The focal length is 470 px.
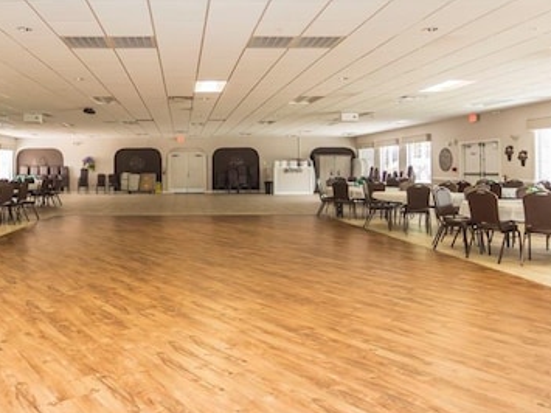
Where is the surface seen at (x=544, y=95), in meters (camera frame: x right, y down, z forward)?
(5.90, -2.56, 11.80)

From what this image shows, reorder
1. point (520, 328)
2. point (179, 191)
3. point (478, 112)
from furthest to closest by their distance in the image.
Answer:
1. point (179, 191)
2. point (478, 112)
3. point (520, 328)

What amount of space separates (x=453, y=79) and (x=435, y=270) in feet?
14.9

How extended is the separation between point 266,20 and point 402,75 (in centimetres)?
425

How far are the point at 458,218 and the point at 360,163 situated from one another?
16.8 m

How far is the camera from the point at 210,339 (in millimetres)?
3631

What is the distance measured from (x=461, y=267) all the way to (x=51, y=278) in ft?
16.8

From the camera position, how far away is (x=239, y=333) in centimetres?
380

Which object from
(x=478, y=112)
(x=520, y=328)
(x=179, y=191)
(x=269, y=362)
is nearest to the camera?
(x=269, y=362)

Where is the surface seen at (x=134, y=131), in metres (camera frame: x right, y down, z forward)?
(-5.81, -3.09, 18.60)

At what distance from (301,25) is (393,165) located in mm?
17414

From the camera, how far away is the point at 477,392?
3025 mm

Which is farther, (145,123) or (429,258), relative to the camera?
(145,123)

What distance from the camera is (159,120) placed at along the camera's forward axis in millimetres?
14847

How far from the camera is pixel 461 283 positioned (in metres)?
5.79

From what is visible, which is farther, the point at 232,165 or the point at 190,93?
the point at 232,165

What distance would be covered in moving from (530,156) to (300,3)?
1119 centimetres

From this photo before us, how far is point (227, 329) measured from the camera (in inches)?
152

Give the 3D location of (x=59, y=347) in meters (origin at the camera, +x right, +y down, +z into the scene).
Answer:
(-1.55, 1.01, 3.28)

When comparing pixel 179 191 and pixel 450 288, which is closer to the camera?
pixel 450 288

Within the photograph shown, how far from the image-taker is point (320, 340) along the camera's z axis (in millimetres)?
3736

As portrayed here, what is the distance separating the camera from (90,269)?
5.81m

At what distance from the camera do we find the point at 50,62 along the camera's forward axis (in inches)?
257
